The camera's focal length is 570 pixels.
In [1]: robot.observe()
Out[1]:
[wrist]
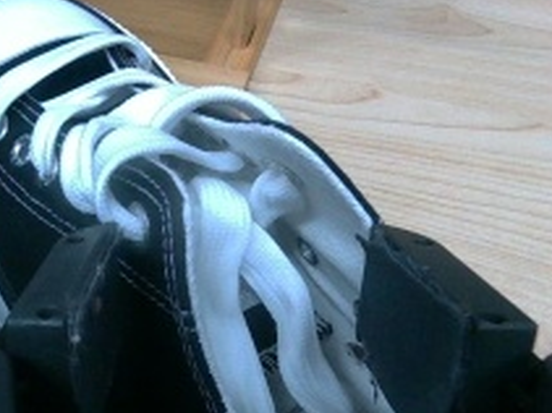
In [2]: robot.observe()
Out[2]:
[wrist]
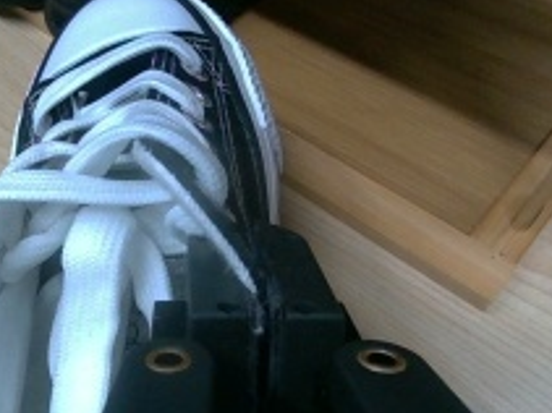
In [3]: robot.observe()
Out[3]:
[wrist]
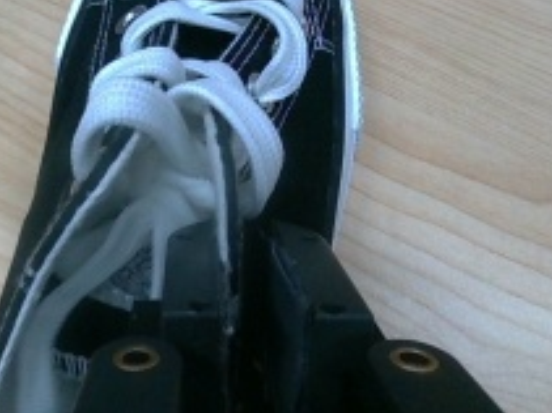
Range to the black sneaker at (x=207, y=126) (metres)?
0.097 meters
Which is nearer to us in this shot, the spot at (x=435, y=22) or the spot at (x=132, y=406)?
The spot at (x=132, y=406)
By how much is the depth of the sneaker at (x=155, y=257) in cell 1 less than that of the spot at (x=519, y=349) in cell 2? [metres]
0.135 meters
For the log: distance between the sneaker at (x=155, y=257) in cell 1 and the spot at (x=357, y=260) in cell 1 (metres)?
0.042 meters
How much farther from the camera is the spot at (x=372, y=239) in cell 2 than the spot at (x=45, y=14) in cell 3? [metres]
0.047 meters
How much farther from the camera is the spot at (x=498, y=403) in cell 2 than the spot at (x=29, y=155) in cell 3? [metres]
0.038 meters
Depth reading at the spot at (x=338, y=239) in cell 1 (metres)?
0.115 meters
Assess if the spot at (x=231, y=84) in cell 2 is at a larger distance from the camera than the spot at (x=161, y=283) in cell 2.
Yes
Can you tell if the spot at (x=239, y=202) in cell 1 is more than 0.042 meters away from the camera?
Yes
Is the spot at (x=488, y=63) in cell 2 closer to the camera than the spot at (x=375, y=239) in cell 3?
No
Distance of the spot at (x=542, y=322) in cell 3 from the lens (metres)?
0.181 meters
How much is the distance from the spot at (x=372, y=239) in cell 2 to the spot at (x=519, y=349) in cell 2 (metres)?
0.068 meters
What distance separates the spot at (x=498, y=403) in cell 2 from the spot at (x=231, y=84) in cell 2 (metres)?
0.150 meters
